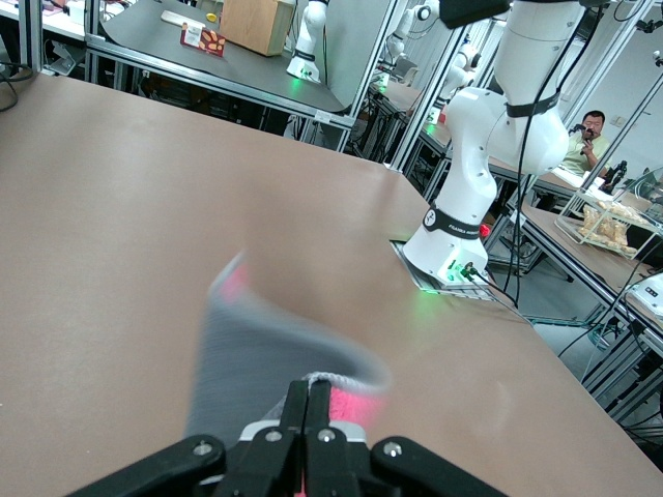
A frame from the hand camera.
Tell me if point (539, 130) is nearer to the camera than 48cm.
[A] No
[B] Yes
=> A
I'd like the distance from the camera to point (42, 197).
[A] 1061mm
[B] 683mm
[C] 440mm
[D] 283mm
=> B
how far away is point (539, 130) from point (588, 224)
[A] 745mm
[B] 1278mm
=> B
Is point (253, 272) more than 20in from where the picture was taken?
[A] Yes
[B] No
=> A
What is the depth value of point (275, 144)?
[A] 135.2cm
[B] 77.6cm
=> A
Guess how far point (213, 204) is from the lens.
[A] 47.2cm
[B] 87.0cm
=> B
